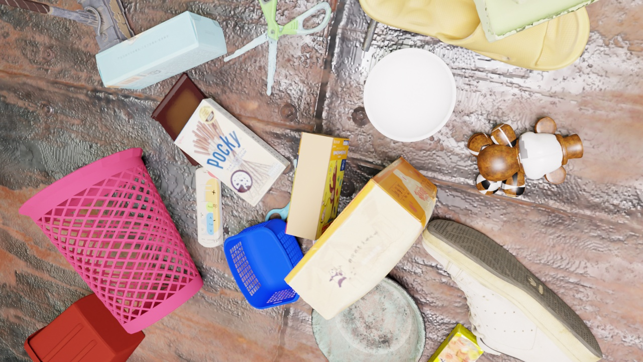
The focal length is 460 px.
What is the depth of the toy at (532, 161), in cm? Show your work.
Edges: (477, 167), (582, 143)
Physical size ≈ 12.3 cm
Size in pixels = √((582 - 477)² + (167 - 143)²) = 108 px
Distance = focal length × physical size / size in pixels = 460 × 12.3 / 108 = 52.4 cm
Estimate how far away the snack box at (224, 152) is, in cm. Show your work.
Edges: (188, 119), (272, 185)
Physical size ≈ 15.2 cm
Size in pixels = √((272 - 188)² + (185 - 119)²) = 107 px
Distance = focal length × physical size / size in pixels = 460 × 15.2 / 107 = 65.3 cm
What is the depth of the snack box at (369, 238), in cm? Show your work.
Edges: (423, 175), (309, 305)
Physical size ≈ 19.8 cm
Size in pixels = √((423 - 309)² + (305 - 175)²) = 173 px
Distance = focal length × physical size / size in pixels = 460 × 19.8 / 173 = 52.6 cm
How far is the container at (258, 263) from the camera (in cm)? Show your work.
Edges: (251, 226), (284, 304)
Physical size ≈ 12.1 cm
Size in pixels = √((284 - 251)² + (304 - 226)²) = 85 px
Distance = focal length × physical size / size in pixels = 460 × 12.1 / 85 = 65.5 cm
